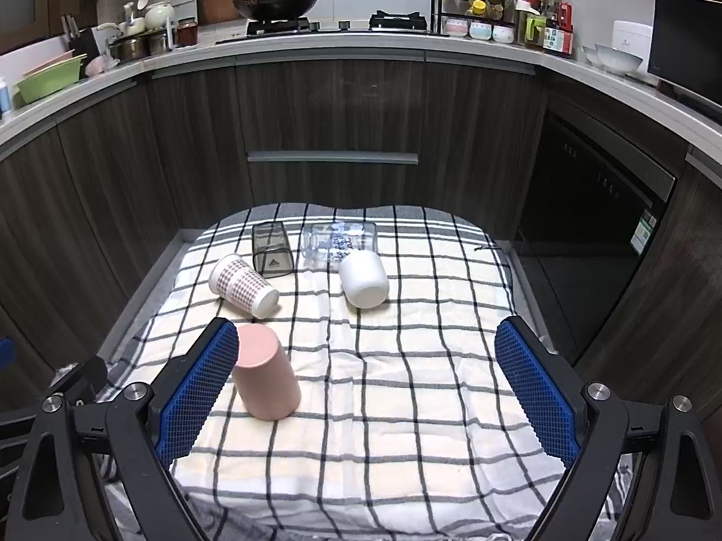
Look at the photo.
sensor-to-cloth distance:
0.32 meters
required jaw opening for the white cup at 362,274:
0.06 meters
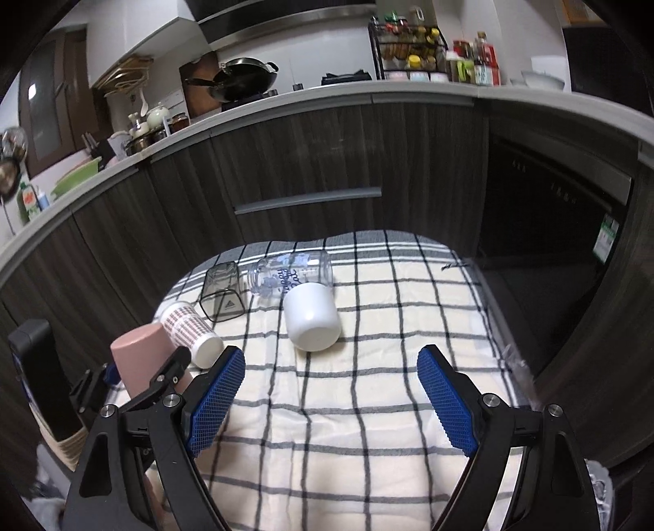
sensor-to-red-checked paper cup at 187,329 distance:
0.29 meters
